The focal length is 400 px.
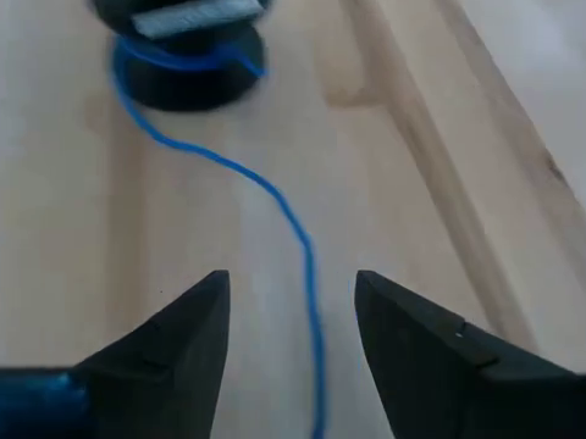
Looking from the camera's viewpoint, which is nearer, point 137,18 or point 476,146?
point 137,18

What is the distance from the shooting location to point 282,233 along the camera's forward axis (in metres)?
0.134

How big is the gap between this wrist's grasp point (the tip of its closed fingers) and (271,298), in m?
0.018

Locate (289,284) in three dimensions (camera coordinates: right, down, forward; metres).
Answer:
(-0.001, 0.021, 0.127)

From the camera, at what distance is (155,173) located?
0.452 feet

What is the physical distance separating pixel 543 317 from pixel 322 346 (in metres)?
0.076

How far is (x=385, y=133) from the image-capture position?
160 millimetres

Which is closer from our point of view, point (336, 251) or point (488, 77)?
point (336, 251)

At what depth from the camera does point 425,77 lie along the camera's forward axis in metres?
0.178

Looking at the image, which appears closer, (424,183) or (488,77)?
(424,183)

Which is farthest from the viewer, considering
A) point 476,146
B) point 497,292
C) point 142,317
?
point 476,146

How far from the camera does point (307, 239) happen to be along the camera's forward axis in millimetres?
135

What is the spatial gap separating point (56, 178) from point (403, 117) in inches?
5.37

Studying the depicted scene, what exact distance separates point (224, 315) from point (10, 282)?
7.9cm

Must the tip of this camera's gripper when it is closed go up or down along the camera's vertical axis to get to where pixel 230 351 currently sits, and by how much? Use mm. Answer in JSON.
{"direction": "down", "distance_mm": 22}

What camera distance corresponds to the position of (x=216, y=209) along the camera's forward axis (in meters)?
0.135

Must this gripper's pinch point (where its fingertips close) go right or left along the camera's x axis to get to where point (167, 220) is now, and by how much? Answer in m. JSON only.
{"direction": "left", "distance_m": 0.044}

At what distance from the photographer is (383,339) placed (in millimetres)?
88

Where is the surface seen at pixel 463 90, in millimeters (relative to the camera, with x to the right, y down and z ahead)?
(74, -56, 177)

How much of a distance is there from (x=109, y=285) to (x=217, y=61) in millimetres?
91

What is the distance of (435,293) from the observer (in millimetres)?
133

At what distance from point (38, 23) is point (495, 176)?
20.4 centimetres

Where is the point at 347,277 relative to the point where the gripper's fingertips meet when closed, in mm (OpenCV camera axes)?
(17, 1, 21)

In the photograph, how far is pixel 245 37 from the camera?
0.171 metres

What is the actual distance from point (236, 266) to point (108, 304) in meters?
0.041

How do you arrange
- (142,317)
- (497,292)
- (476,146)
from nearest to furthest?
(142,317)
(497,292)
(476,146)

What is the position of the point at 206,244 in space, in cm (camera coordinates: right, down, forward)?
(-2.9, 0.8, 12.9)
